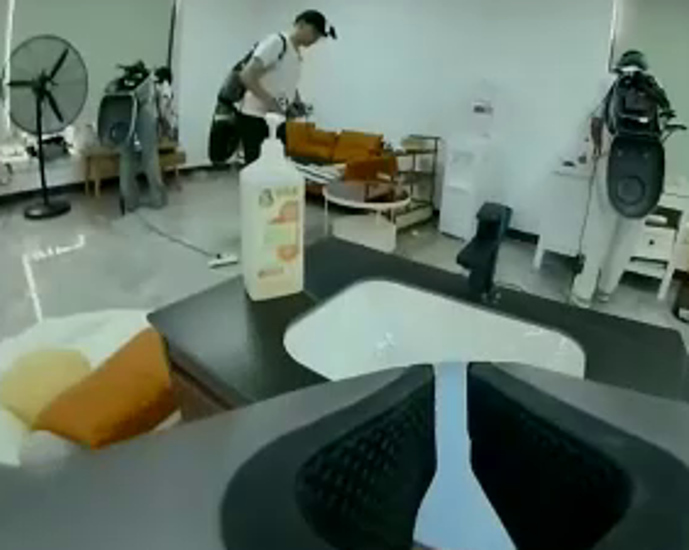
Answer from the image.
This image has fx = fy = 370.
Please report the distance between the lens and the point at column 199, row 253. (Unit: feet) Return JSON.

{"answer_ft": 8.0}

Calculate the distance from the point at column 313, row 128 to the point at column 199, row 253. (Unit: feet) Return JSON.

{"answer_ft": 6.7}

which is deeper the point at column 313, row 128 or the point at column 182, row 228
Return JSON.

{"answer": "point at column 313, row 128"}

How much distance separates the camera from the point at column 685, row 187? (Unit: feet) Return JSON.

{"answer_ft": 5.8}

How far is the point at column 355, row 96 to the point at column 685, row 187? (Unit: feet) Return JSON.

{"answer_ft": 10.2}

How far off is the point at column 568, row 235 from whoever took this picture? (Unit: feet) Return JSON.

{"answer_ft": 7.6}

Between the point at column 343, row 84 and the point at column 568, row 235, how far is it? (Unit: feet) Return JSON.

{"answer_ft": 8.8}

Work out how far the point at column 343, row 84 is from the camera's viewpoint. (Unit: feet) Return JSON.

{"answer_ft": 11.5}

